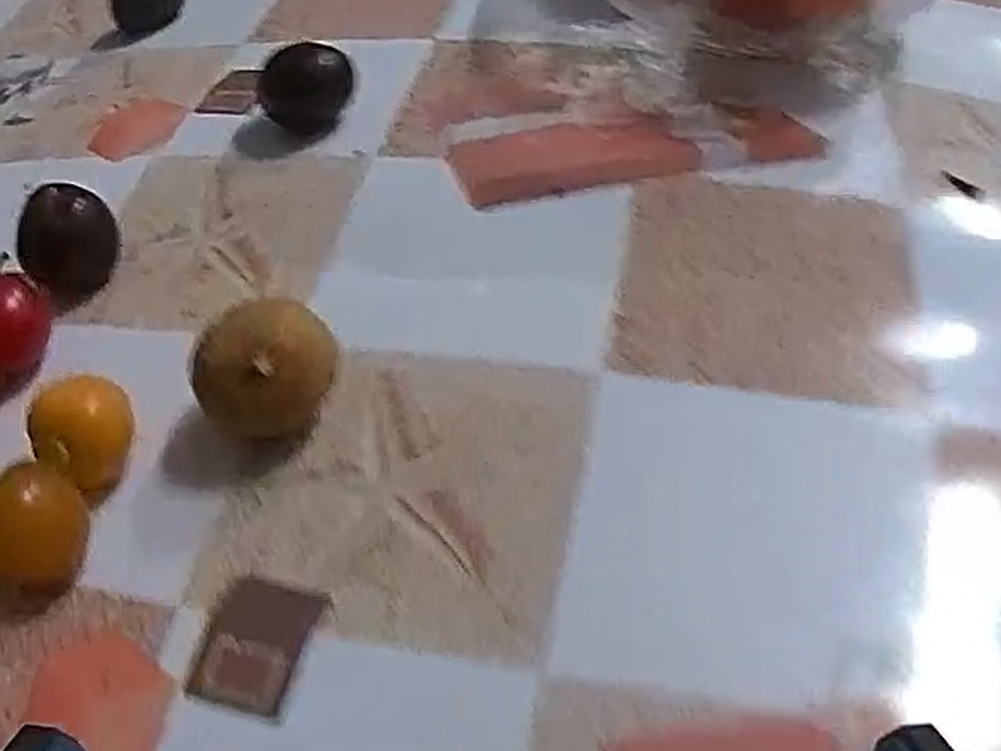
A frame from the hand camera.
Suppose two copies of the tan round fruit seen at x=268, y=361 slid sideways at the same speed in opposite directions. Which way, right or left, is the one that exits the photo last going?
Right

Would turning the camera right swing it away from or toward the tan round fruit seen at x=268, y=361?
Away from

